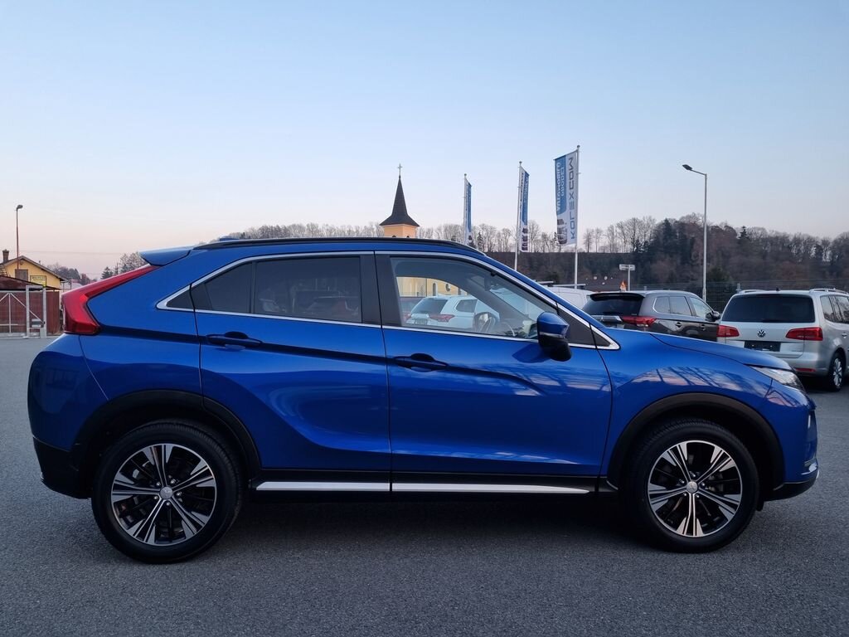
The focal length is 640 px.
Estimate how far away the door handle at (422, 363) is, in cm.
320.2
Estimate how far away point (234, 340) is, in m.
3.089
